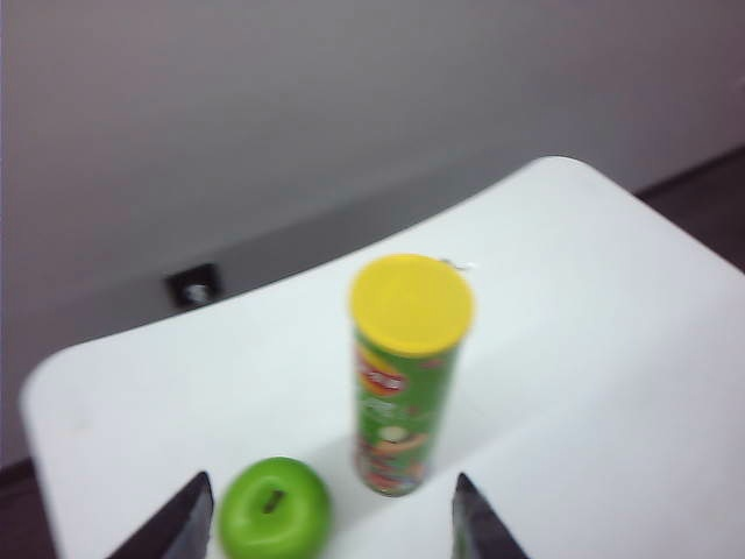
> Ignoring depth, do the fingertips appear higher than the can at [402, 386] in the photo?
no
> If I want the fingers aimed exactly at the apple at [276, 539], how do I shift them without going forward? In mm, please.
62 to the left, 237 down
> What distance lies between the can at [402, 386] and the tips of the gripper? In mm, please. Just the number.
191
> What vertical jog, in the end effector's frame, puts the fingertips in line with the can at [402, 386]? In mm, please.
108 down
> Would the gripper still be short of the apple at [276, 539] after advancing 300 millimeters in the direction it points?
no
